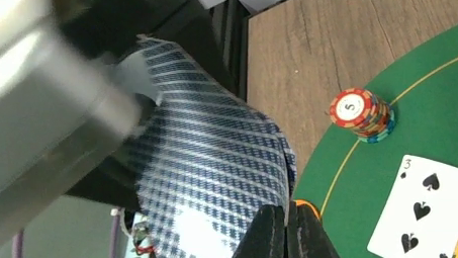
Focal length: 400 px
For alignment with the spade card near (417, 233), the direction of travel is right.
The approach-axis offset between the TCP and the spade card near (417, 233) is 153 millimeters.
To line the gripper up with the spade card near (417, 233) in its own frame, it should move 101 millimeters to the right and 157 millimeters down.
